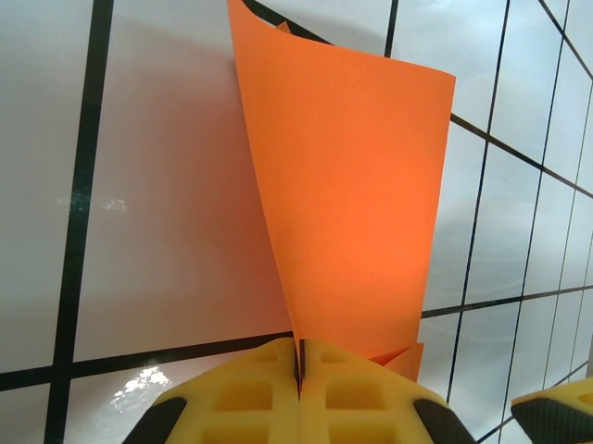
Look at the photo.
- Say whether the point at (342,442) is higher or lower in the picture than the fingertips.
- Lower.
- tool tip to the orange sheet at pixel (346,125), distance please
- 7.3 cm.
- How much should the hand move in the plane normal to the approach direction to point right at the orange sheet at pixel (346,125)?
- 1.5 cm to the right, 4.8 cm up.
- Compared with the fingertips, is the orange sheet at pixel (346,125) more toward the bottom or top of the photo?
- Top.
